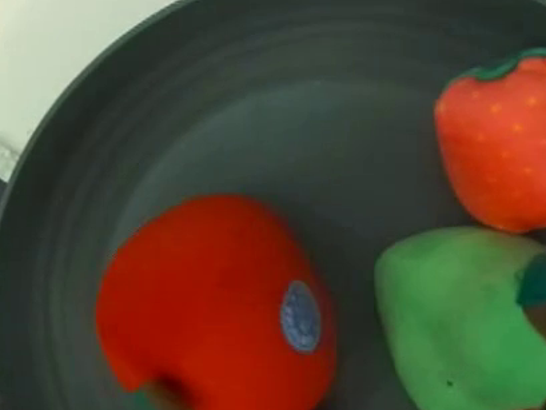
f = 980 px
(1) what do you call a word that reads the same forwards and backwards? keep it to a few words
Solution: a palindrome
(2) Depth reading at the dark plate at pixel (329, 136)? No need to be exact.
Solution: ~0.36 meters
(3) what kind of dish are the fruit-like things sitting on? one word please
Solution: plate
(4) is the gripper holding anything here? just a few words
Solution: nothing that can be seen
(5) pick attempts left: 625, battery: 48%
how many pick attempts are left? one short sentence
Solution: there are 625 pick attempts left.
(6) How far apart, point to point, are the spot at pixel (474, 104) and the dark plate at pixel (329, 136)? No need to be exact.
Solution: ~0.06 meters
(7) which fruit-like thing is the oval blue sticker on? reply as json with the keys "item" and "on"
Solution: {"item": "oval blue sticker", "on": "big red fruit"}
